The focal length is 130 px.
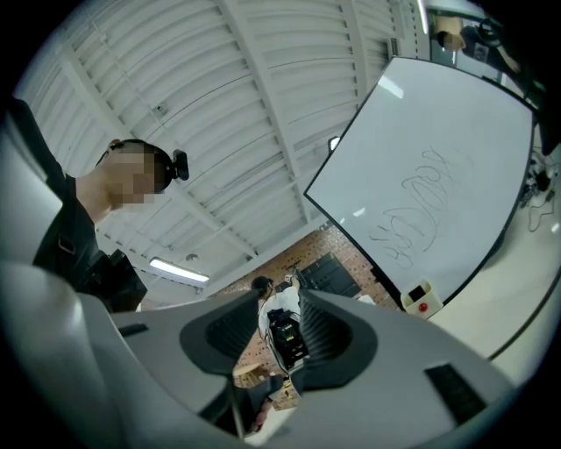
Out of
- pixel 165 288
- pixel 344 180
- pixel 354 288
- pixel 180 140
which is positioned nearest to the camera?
pixel 344 180

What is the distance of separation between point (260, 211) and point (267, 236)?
846 mm

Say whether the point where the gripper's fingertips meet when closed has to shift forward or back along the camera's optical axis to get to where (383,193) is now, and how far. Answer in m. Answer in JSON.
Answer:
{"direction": "forward", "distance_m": 0.376}

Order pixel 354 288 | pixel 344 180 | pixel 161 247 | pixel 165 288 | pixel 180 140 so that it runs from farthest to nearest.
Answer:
1. pixel 165 288
2. pixel 161 247
3. pixel 354 288
4. pixel 180 140
5. pixel 344 180

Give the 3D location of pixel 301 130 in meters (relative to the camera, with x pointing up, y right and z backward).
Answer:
(1.383, 0.346, -1.715)

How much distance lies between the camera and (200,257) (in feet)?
8.295

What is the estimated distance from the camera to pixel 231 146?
4.865ft

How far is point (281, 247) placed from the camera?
3.026m

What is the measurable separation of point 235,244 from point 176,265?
1.114 m

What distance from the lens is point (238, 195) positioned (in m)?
2.026

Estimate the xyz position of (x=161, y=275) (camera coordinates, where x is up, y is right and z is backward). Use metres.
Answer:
(-1.097, -2.439, -2.121)

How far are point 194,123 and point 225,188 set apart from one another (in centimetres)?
94.8

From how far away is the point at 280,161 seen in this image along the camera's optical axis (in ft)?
6.363

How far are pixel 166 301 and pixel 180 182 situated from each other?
274.6 centimetres

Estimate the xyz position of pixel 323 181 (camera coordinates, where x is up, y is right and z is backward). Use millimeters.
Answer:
(245, 263, -727)

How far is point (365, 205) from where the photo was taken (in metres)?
0.540

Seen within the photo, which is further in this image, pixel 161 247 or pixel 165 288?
pixel 165 288

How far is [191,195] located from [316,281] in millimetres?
2115

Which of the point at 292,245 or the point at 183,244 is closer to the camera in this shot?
the point at 183,244

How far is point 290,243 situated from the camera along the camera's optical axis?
3008mm

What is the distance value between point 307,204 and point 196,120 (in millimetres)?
2300

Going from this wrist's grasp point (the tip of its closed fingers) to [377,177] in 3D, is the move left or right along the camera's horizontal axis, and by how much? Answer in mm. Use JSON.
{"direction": "right", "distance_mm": 456}

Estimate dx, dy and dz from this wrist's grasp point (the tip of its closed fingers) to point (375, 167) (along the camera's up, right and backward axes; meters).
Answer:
(0.310, 0.457, -0.402)

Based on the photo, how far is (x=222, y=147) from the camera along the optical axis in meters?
1.438

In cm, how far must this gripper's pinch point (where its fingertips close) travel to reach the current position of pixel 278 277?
278.8

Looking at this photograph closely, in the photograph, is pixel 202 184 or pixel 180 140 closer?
pixel 180 140

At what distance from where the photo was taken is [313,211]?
3041 millimetres
